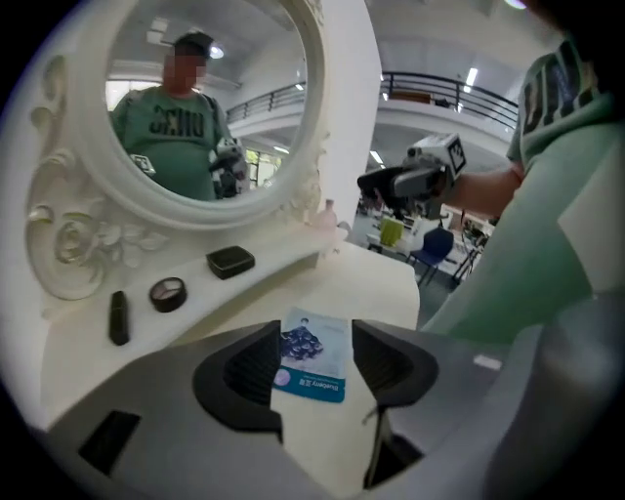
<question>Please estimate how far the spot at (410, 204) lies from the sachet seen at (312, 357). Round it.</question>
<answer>32cm</answer>
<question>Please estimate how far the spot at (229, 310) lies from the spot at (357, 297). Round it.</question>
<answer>29cm</answer>
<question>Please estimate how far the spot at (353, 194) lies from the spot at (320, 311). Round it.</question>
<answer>86cm</answer>
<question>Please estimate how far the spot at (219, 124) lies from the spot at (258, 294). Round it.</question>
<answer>36cm</answer>
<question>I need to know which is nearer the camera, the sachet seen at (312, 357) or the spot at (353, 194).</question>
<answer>the sachet seen at (312, 357)</answer>
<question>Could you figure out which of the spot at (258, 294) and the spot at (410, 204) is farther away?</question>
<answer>the spot at (258, 294)</answer>
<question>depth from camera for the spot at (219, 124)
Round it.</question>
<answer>20cm</answer>
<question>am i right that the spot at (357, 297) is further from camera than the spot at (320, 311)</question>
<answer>yes</answer>
